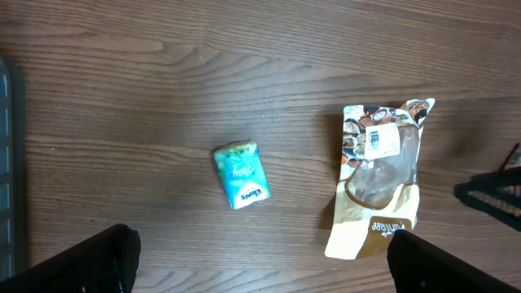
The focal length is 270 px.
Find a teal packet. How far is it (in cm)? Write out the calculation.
Pixel: (238, 159)
Endpoints: (233, 143), (251, 203)
Span in pixels = √((251 - 233)² + (203 - 143)²) = 63 px
Actual span ≈ 7.6 cm
Depth = focal length × actual span / span in pixels = 270 × 7.6 / 63 = 32.6 cm
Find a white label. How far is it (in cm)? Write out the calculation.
Pixel: (383, 142)
Endpoints: (366, 143), (399, 138)
Span in pixels = √((399 - 366)² + (143 - 138)²) = 33 px
Actual span ≈ 4.0 cm
Depth = focal length × actual span / span in pixels = 270 × 4.0 / 33 = 32.7 cm
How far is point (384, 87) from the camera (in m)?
0.37
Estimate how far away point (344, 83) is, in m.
0.35
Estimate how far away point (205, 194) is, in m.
0.34
